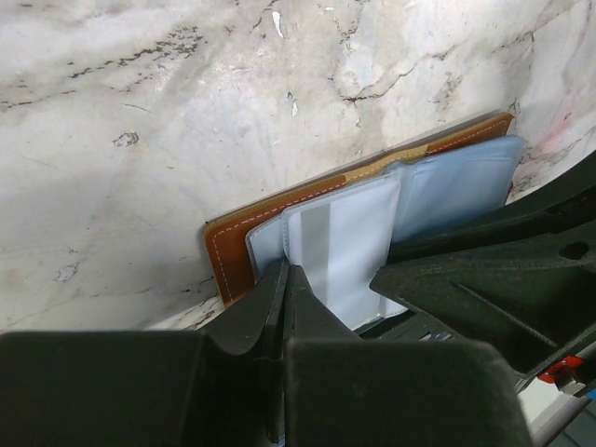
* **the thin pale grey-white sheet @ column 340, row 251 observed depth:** 0.16 metres.
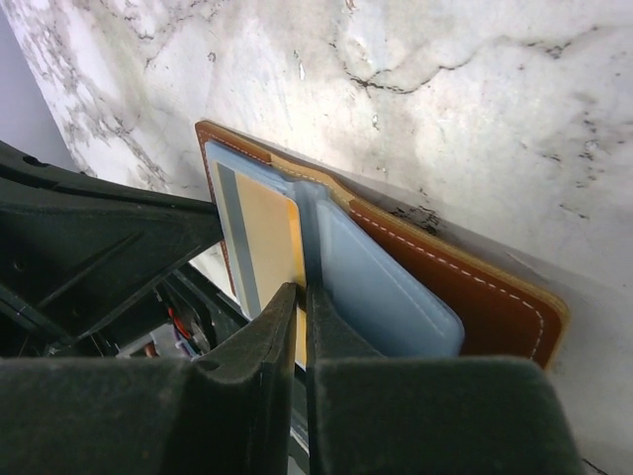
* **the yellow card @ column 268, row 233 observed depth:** 0.15 metres.
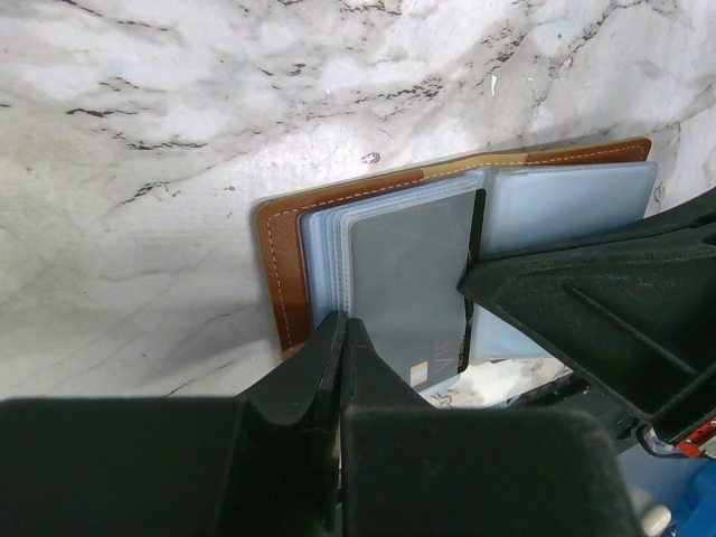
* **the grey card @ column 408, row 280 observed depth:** 0.16 metres.
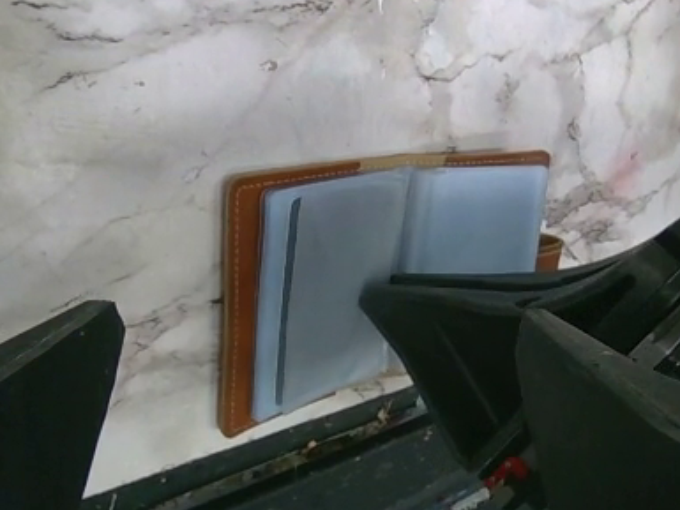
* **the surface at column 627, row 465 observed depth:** 0.09 metres.
